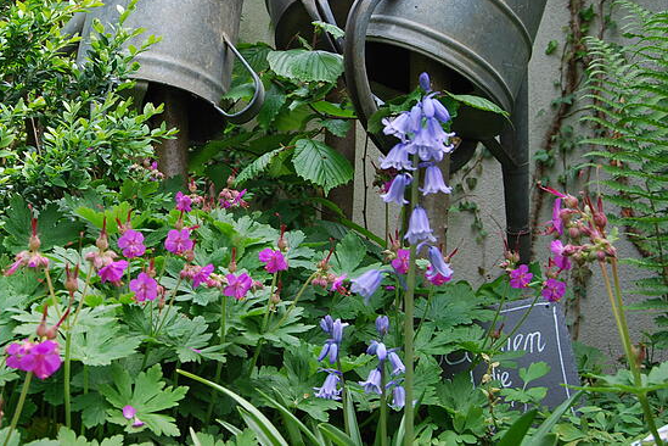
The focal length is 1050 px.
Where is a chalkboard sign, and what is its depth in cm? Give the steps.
Location: (532, 349)
Edge pixels: (444, 357), (573, 351)
Apparent size = √((573 - 444)² + (357 - 351)²) = 129 px
Physical size ≈ 16.7 cm
Depth = focal length · physical size / apparent size = 1050 · 16.7 / 129 = 135.9 cm
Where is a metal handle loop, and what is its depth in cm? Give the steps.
Location: (257, 93)
Edge pixels: (229, 39), (247, 121)
Apparent size = √((247 - 229)² + (121 - 39)²) = 84 px
Physical size ≈ 13.1 cm
Depth = focal length · physical size / apparent size = 1050 · 13.1 / 84 = 163.8 cm
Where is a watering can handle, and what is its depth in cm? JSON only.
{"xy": [360, 40], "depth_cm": 139.8}
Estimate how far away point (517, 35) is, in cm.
150.2
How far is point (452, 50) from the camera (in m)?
1.450
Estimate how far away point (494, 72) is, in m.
1.473
